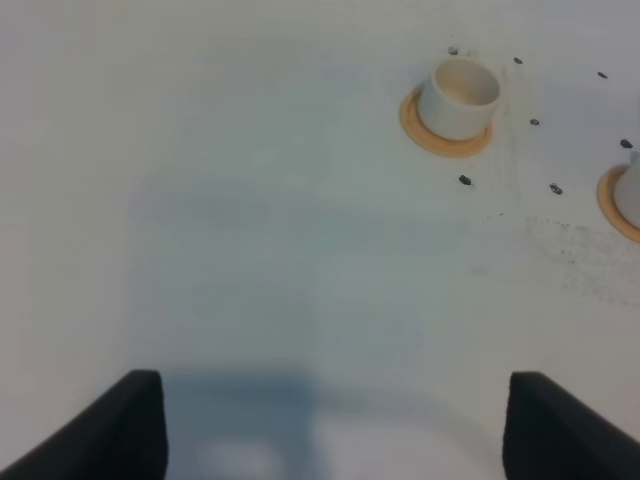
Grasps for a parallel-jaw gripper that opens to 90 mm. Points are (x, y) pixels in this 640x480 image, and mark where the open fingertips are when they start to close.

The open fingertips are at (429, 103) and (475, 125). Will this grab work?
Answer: No

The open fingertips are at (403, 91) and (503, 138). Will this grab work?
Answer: Yes

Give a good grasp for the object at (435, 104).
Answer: [[415, 78], [488, 147]]

